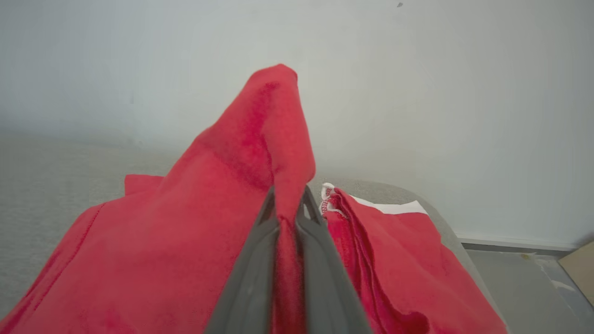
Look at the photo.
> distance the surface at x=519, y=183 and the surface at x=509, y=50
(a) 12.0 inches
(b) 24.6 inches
a
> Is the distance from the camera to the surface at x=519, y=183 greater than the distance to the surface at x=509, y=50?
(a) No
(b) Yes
b
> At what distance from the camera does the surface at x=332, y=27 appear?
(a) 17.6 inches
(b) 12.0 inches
b
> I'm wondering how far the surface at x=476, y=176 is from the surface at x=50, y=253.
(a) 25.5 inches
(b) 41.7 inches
a
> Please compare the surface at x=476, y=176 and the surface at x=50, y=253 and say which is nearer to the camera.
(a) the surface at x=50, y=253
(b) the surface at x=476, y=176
a
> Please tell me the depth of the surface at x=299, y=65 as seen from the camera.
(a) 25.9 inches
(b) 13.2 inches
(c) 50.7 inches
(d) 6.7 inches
b
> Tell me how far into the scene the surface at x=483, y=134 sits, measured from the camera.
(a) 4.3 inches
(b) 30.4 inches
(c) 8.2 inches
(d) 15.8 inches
d
